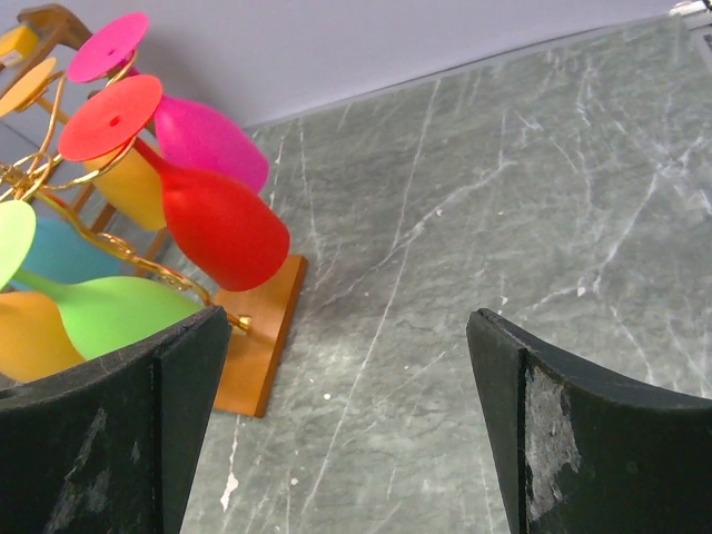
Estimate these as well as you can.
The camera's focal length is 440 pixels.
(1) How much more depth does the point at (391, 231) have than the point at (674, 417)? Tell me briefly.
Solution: Just about 52.6cm.
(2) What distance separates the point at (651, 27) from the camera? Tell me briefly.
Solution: It's roughly 58.9cm from the lens.
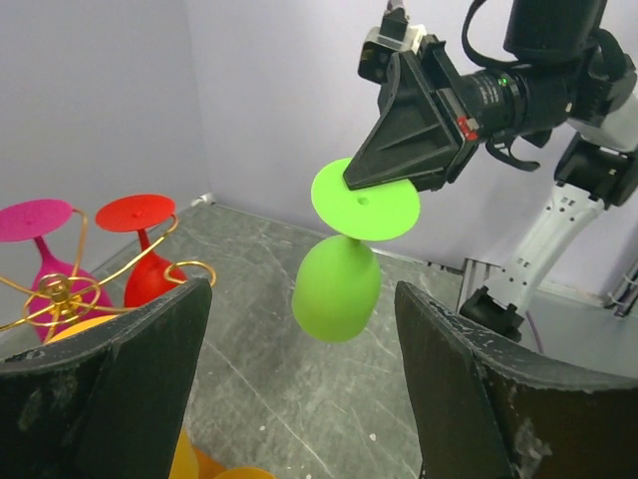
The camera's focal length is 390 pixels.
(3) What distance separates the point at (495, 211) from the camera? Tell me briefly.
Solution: It's roughly 80.7cm from the lens.
